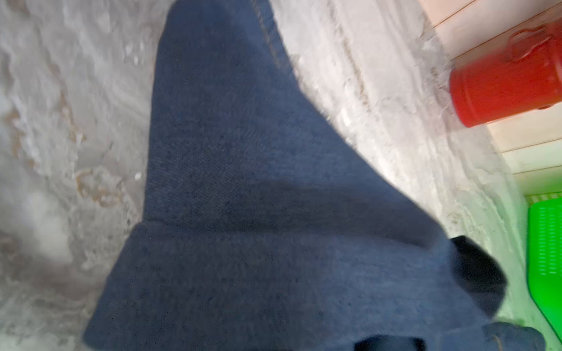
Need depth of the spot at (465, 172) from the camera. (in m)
0.357 m

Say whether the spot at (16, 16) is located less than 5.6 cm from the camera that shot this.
no

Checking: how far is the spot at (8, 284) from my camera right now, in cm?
8.1 cm

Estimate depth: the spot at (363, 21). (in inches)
10.4 in

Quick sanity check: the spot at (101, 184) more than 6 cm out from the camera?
yes

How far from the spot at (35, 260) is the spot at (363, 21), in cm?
32.8 cm

